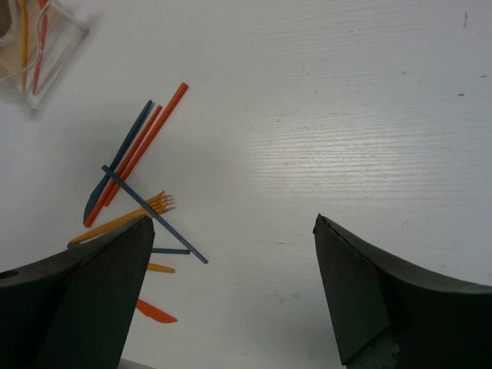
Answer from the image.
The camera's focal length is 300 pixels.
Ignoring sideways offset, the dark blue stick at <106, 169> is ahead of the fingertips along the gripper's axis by 18 cm.
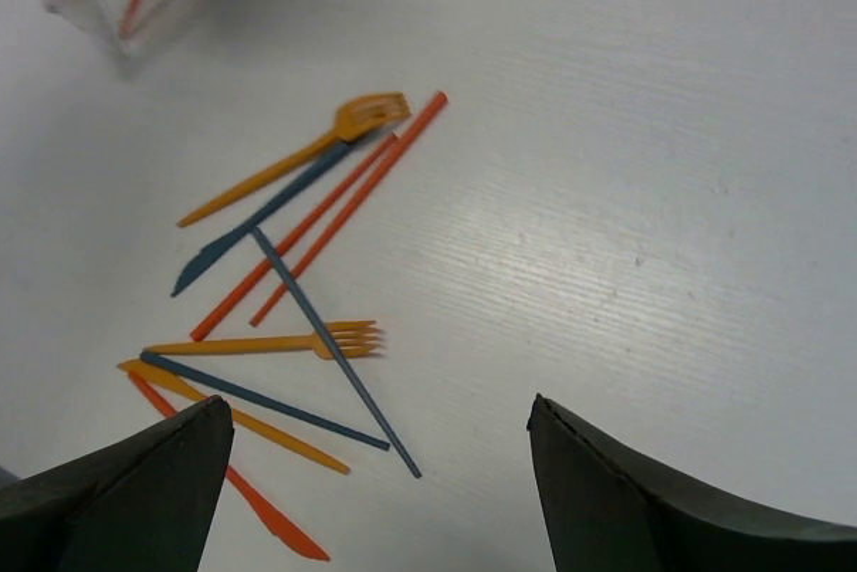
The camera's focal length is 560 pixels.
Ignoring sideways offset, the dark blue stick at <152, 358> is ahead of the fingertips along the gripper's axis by 15 cm.
